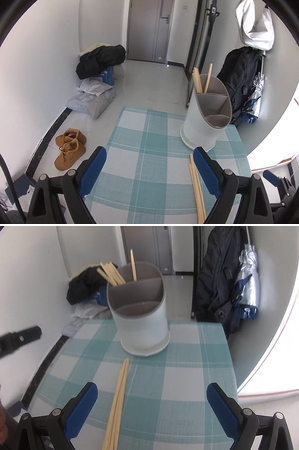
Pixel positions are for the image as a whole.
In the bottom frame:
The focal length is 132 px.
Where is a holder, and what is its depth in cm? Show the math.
Pixel: (140, 317)
Endpoints: (112, 313), (165, 303)
Size in pixels = sqrt((165 - 112)^2 + (313 - 303)^2) = 54 px
Actual size ≈ 9.5 cm
Depth = focal length * actual size / size in pixels = 132 * 9.5 / 54 = 23.2 cm
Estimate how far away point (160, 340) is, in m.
0.272
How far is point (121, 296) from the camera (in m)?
0.245
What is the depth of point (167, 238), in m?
1.668
